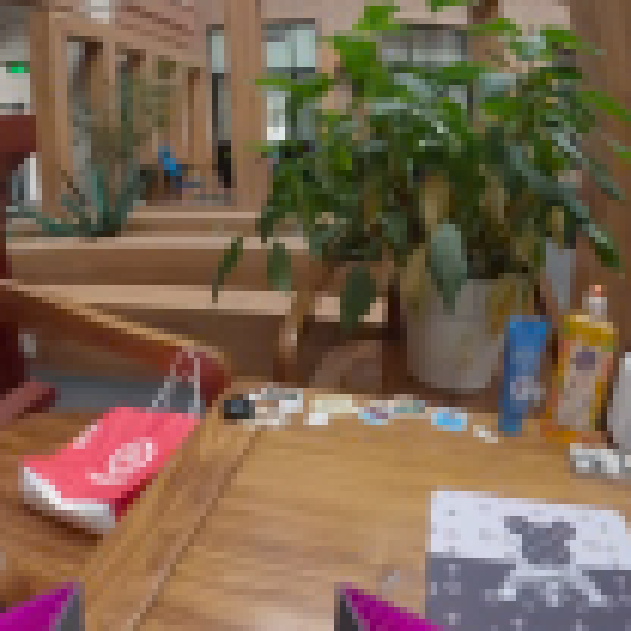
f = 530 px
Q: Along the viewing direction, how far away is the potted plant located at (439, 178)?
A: 1053 mm
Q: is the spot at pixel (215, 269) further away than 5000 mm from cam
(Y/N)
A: N
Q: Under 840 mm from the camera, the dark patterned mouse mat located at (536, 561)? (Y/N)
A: Y
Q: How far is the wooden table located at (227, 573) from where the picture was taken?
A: 437 mm
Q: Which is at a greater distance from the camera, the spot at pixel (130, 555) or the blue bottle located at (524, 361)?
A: the blue bottle located at (524, 361)
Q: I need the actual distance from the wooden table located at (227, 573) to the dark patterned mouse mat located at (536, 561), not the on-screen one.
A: 311 mm
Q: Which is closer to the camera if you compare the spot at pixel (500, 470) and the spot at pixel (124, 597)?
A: the spot at pixel (124, 597)
